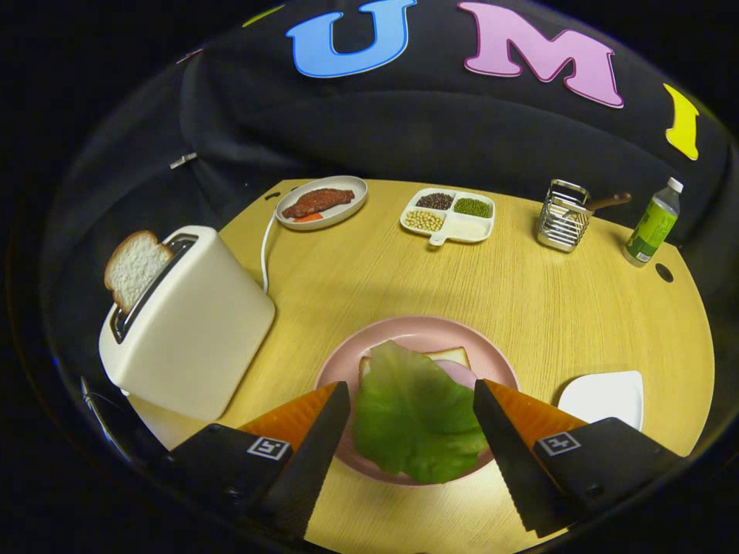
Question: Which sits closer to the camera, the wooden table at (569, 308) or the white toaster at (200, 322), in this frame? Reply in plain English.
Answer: The nearer to the camera, of the wooden table at (569, 308) and the white toaster at (200, 322), is the white toaster.

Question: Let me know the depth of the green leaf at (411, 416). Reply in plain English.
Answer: From where the picture was taken, the green leaf at (411, 416) is about 0.18 metres away.

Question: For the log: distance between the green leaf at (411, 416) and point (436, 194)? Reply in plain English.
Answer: The 3D distance between the green leaf at (411, 416) and point (436, 194) comes to 0.47 metres.

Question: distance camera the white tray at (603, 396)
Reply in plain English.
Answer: The white tray at (603, 396) is at a depth of 0.16 metres.

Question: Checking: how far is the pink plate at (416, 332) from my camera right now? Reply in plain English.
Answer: In this image, the depth of the pink plate at (416, 332) is roughly 0.27 metres.

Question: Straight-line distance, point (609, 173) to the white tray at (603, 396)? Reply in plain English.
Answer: A string stretched from point (609, 173) to the white tray at (603, 396) would measure 0.57 metres.

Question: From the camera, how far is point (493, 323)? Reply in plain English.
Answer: Seen from the camera, point (493, 323) lies at a depth of 0.27 metres.

